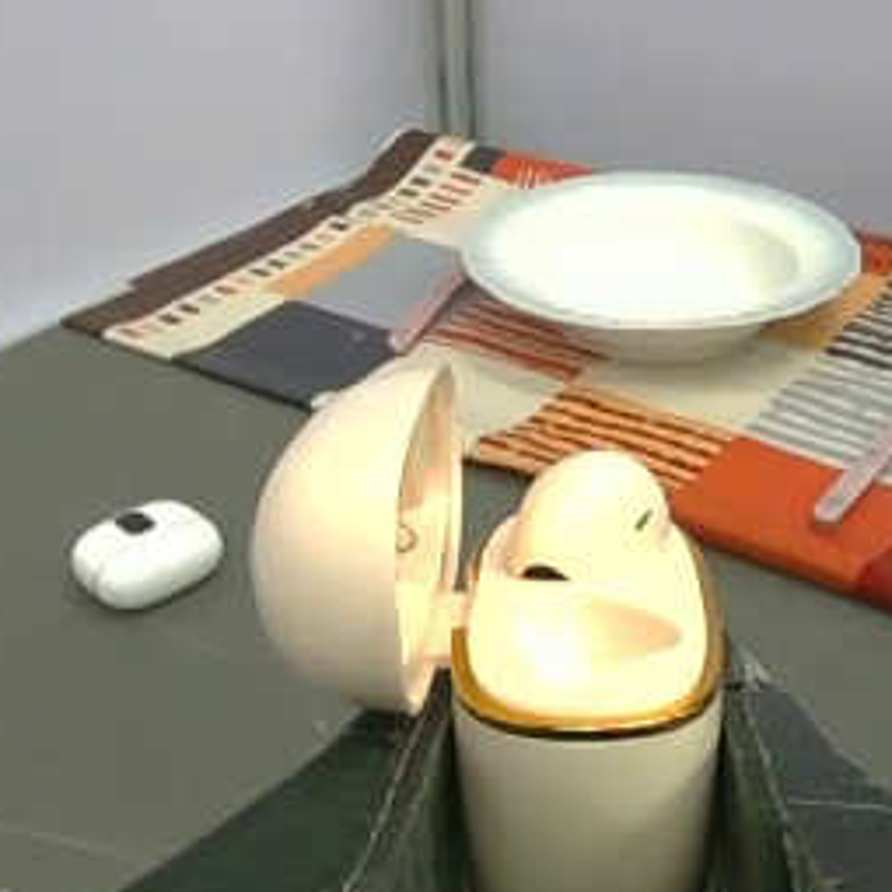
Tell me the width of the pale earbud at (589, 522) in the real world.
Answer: 0.6 inches.
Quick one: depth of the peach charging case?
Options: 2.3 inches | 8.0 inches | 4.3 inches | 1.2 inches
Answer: 4.3 inches
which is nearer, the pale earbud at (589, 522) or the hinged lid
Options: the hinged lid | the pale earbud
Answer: the hinged lid
